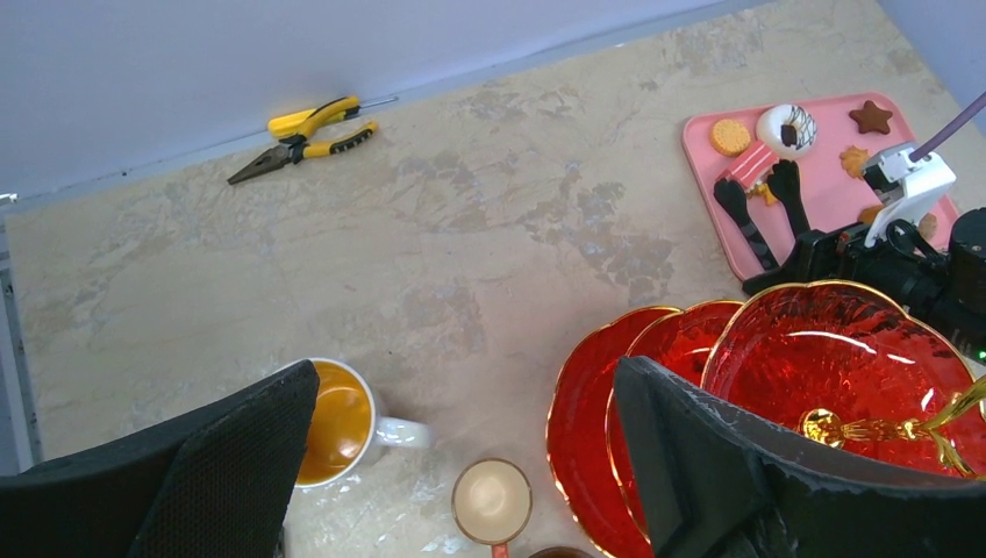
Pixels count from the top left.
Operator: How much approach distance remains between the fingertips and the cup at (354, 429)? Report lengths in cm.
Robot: 12.0cm.
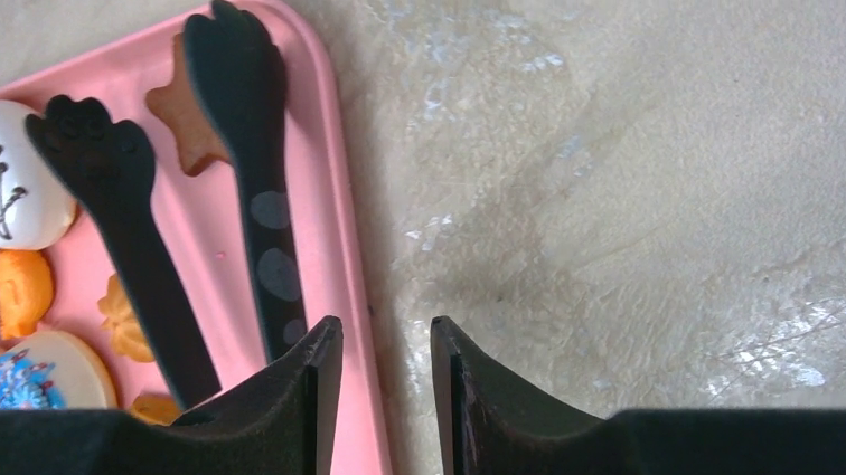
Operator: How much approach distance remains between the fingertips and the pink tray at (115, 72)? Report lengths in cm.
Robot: 10.8cm.
